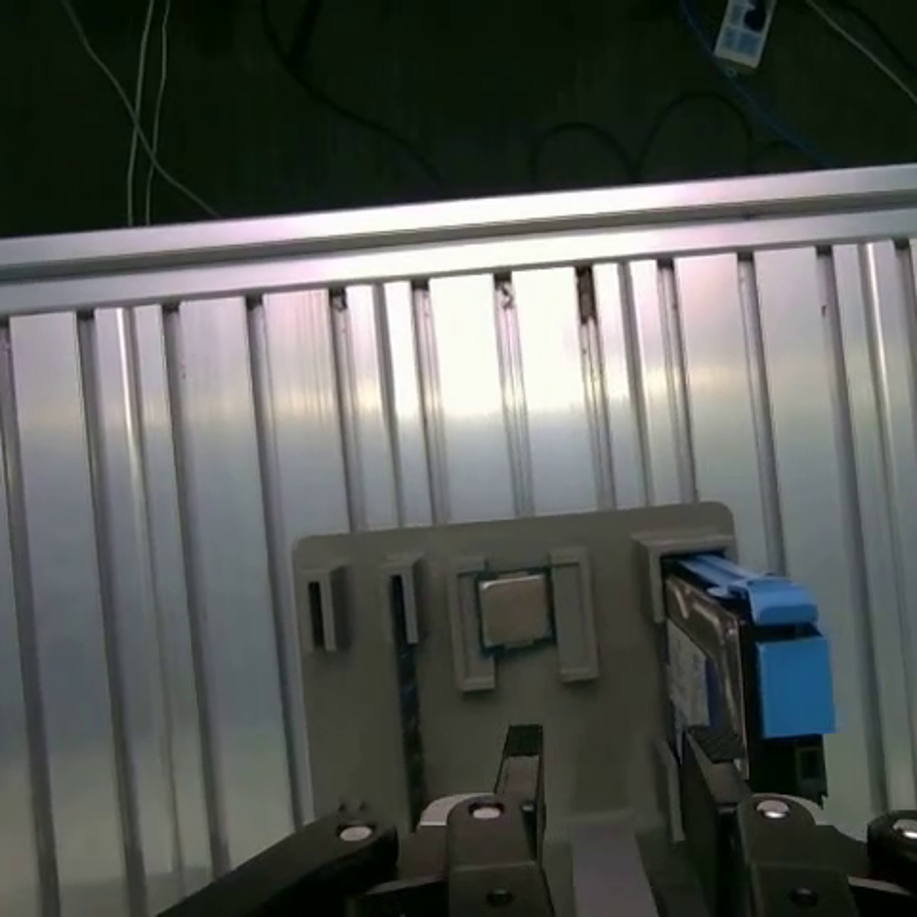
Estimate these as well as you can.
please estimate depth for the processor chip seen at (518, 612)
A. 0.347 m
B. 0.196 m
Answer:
A
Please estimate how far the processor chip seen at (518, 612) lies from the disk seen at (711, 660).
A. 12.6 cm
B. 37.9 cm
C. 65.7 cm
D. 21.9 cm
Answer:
A
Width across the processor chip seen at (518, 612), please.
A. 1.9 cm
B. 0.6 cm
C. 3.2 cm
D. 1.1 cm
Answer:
C
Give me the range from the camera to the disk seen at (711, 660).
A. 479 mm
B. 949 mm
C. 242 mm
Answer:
C
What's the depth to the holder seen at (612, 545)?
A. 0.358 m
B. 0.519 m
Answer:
A
